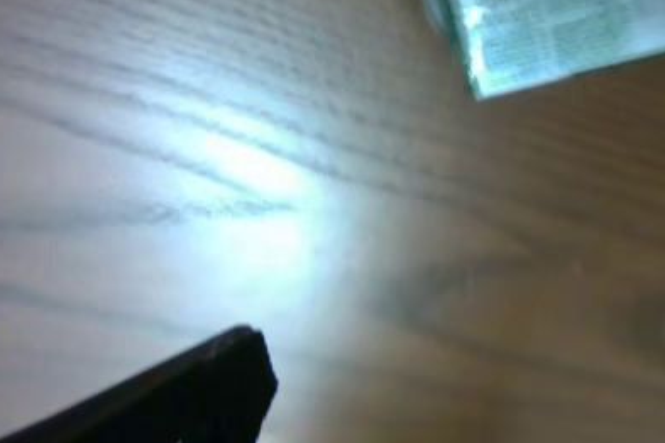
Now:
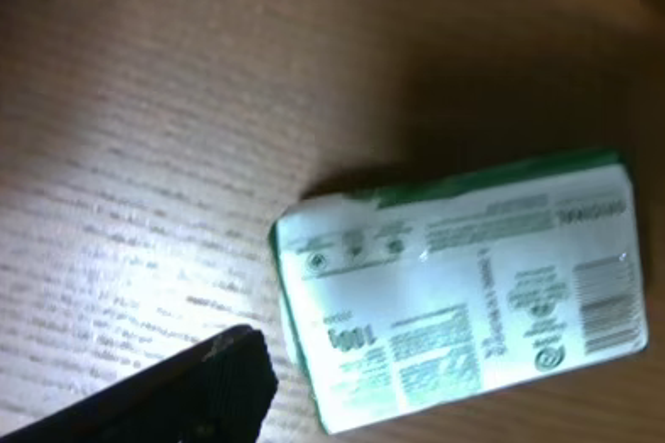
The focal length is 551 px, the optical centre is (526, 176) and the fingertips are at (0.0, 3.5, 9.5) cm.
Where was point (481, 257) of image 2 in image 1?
out of view
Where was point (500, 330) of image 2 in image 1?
out of view
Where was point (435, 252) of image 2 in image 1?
out of view
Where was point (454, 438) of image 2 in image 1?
[578, 131]
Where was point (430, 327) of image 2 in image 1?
out of view
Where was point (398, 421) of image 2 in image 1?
[536, 98]
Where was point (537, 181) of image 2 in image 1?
out of view
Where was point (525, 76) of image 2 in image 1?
out of view
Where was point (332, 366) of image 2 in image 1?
[485, 15]
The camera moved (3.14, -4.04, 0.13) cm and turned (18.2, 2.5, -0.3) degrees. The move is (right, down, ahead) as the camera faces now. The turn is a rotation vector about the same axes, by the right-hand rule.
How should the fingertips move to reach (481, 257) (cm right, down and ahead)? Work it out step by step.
Match in image 1: out of view, so can't triangulate
Depth by eye: about 13.4 cm
Right of the camera = (x - centre x) * depth / focal length = (481 - 526) * 13.4 / 551 = -1.1 cm
Down from the camera = (y - centre y) * depth / focal length = (257 - 176) * 13.4 / 551 = 2.0 cm
From the fingertips = (right, down, depth) - fingertips = (-1.1, 2.0, 13.4) - (0.0, 3.5, 9.5) = (-1.1, -1.5, 3.9) cm
Between the fingers? no
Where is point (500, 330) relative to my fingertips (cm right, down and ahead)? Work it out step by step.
Match in image 1: out of view, so can't triangulate
Depth by eye: about 13.8 cm
Right of the camera = (x - centre x) * depth / focal length = (500 - 526) * 13.8 / 551 = -0.7 cm
Down from the camera = (y - centre y) * depth / focal length = (330 - 176) * 13.8 / 551 = 3.9 cm
From the fingertips = (right, down, depth) - fingertips = (-0.7, 3.9, 13.8) - (0.0, 3.5, 9.5) = (-0.7, 0.4, 4.3) cm
Between the fingers? no
